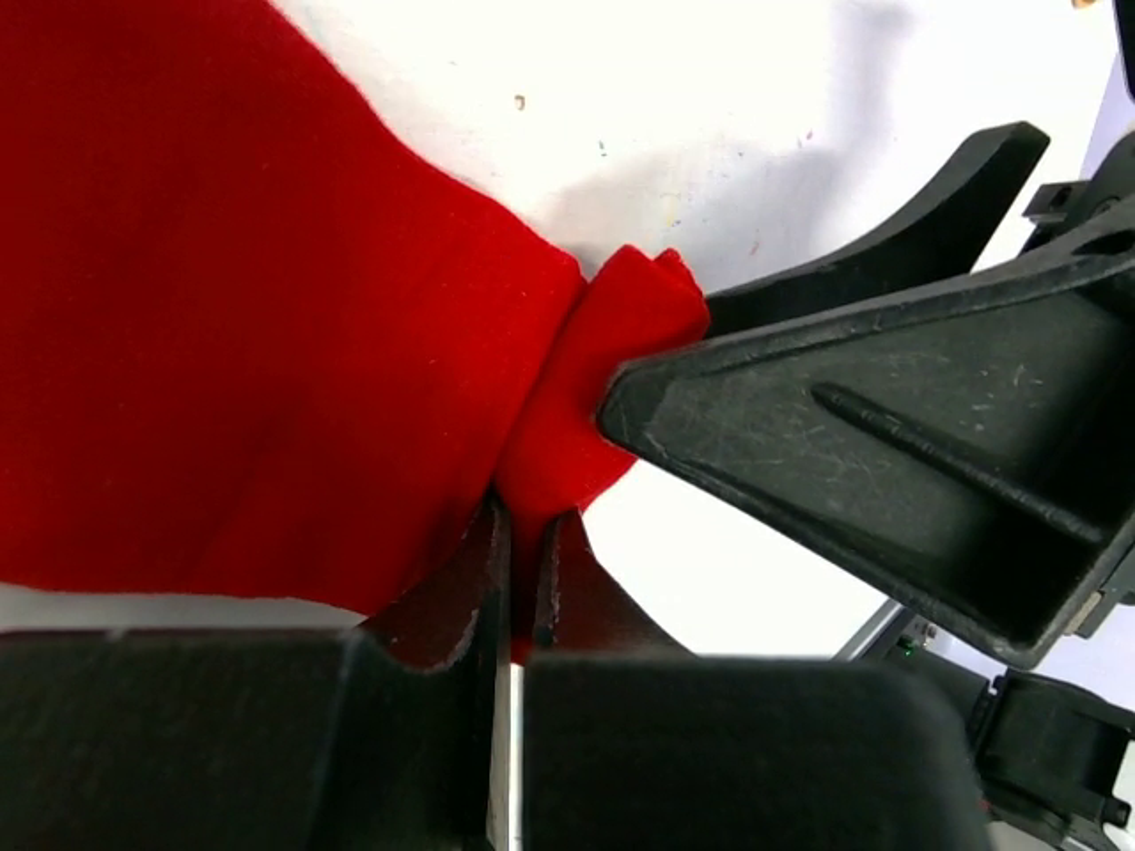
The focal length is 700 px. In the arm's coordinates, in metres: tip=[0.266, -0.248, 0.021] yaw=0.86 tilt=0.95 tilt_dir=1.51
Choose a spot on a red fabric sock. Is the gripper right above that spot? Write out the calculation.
Red fabric sock: pixel (286, 344)
Spot straight below the gripper: (500, 495)
Gap right in the picture ≈ -0.045 m
Gap up in the picture ≈ 0.043 m
Picture right, in the arm's axes = (cos(yaw), sin(yaw)) = (cos(0.86), sin(0.86)) = (0.652, 0.758)
Picture up, in the arm's axes = (-sin(yaw), cos(yaw)) = (-0.758, 0.652)
Move = gap right × picture right + gap up × picture up = -0.045 × (0.652, 0.758) + 0.043 × (-0.758, 0.652) = (-0.062, -0.006) m
Goal = tip + move = (0.266, -0.248) + (-0.062, -0.006) = (0.204, -0.254) m
Distance to move = √((-0.062)² + (-0.006)²) = 0.062 m
Lined up (within 0.02 m)? 0.062 ≥ 0.02, so no
